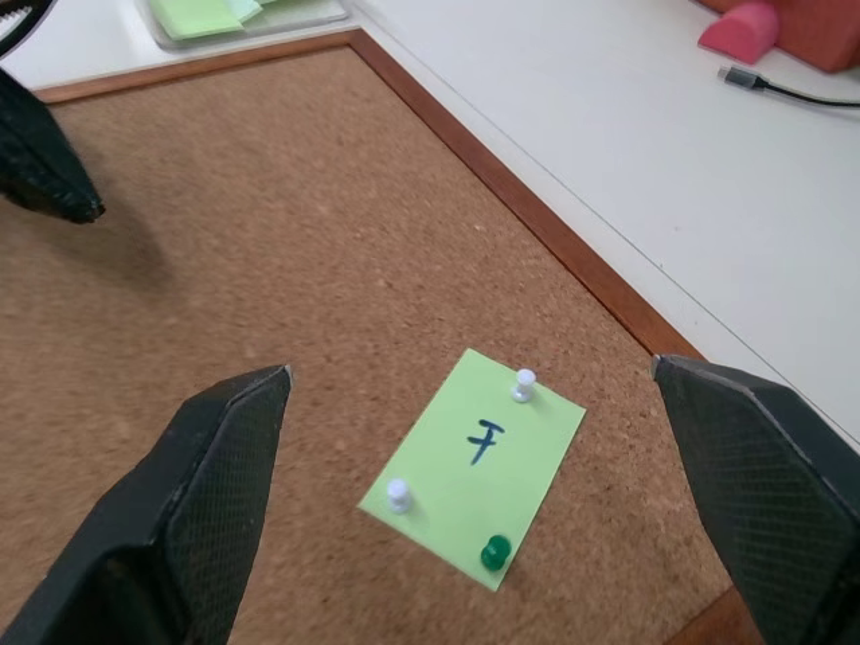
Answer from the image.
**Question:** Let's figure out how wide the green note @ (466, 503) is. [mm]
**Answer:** 51 mm

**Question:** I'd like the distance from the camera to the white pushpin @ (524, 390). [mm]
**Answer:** 196 mm

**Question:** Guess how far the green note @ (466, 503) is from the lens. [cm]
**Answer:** 17.5 cm

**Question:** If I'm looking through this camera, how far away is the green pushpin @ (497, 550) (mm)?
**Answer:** 160 mm

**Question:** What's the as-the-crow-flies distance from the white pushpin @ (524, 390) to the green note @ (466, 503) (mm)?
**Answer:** 47 mm

